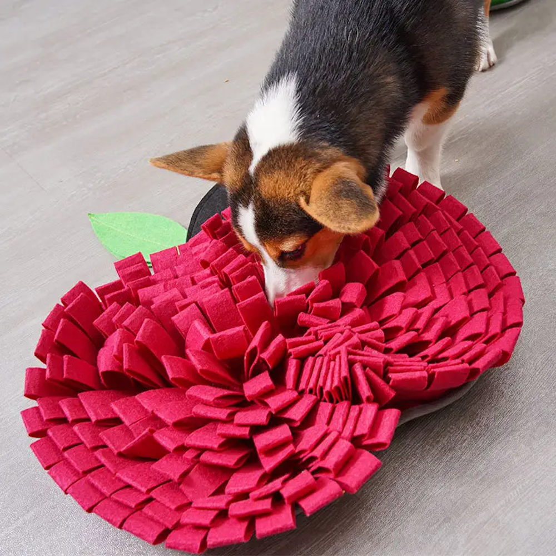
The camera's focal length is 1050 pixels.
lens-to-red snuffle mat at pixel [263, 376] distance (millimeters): 957
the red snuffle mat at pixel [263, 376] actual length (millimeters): 470
